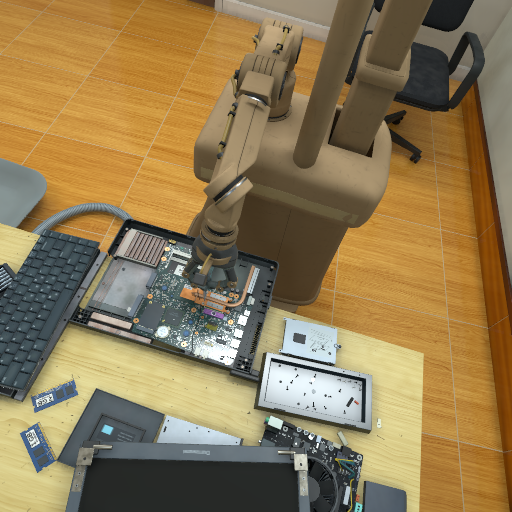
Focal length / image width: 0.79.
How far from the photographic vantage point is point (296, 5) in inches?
106.64

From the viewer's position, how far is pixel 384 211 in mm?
2044

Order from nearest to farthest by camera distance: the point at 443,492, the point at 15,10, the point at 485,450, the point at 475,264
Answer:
the point at 443,492 < the point at 485,450 < the point at 475,264 < the point at 15,10

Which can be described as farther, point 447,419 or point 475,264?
point 475,264

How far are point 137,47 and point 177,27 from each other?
35.5cm

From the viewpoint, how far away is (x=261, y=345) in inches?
30.51

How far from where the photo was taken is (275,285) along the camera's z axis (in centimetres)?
135.5

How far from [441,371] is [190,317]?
1.249m

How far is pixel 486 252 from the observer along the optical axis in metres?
1.919

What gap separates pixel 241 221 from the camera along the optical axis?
1.158 meters

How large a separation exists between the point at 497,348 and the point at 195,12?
8.934 feet

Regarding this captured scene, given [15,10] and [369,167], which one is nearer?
[369,167]

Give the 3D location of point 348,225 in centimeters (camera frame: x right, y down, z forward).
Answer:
(21.9, -7.2, 97.3)

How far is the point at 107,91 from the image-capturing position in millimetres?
2235

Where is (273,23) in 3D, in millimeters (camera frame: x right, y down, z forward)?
(35, -463, 817)

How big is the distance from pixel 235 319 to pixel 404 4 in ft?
2.051

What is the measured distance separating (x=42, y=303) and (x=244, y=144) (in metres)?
0.463

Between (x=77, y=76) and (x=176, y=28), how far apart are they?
30.93 inches

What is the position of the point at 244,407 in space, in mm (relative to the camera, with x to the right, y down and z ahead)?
(-20, 262, 709)

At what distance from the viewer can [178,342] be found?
0.743 metres

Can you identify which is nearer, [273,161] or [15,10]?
[273,161]

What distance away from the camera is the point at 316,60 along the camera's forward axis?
8.852ft

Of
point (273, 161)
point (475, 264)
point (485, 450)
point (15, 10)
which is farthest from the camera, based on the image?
point (15, 10)
